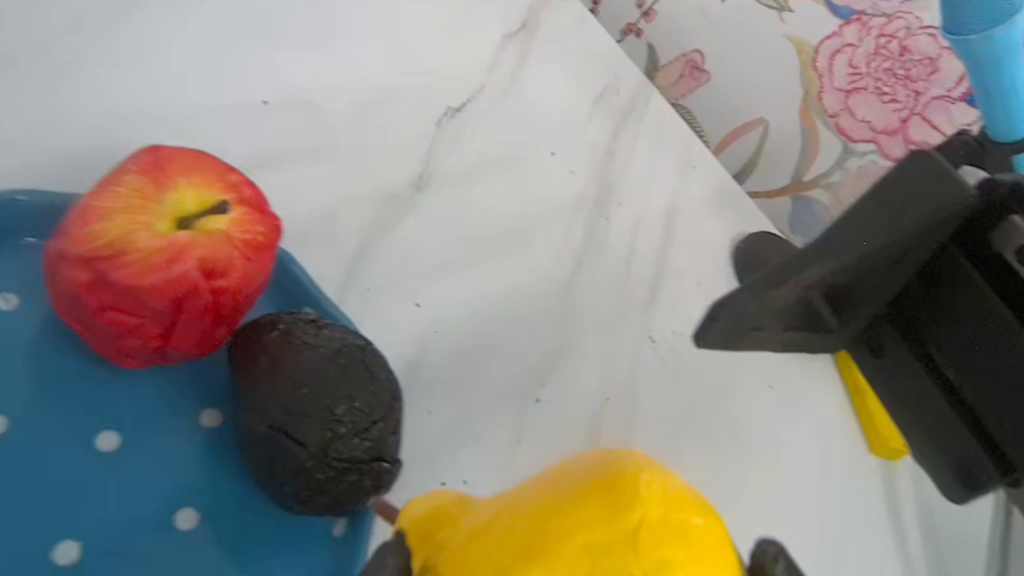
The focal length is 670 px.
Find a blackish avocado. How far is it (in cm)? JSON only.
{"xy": [317, 389], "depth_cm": 22.9}
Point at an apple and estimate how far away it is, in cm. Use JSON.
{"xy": [159, 253], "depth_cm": 21.6}
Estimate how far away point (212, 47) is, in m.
0.39
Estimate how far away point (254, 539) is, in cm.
24.0
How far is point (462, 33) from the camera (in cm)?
55.3
